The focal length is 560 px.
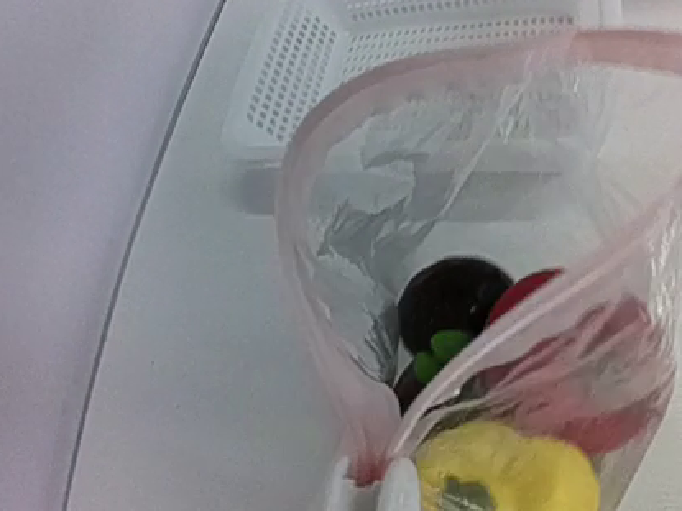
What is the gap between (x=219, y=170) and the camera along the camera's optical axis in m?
0.641

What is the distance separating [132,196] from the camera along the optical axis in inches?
27.60

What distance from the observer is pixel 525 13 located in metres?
0.520

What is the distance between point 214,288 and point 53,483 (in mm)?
332

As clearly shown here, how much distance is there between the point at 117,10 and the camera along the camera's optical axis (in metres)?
0.645

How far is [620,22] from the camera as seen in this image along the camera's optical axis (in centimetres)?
36.5

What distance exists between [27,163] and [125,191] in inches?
6.03

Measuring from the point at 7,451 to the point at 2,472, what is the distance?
27mm

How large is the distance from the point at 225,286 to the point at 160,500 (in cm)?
23.6

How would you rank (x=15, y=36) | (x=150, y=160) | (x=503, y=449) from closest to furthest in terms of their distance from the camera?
(x=503, y=449) → (x=15, y=36) → (x=150, y=160)

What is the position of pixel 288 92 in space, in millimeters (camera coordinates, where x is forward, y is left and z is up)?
(554, 55, 166)

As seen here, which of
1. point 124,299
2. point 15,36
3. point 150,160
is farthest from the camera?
point 150,160

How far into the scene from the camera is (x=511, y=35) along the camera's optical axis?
52.3 cm

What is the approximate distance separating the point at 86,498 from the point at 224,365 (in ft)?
0.832

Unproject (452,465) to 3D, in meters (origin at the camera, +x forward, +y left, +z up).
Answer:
(0.180, -0.037, -0.073)

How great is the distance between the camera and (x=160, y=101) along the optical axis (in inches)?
28.76

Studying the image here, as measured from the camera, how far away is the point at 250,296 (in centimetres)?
55.4

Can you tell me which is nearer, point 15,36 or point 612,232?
point 612,232

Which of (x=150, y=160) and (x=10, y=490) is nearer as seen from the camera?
(x=10, y=490)

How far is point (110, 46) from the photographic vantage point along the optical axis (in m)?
0.645

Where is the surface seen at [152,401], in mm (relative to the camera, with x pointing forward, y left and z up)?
(567, 202, -160)

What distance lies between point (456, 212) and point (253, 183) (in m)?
0.237

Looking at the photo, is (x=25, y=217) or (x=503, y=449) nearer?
(x=503, y=449)
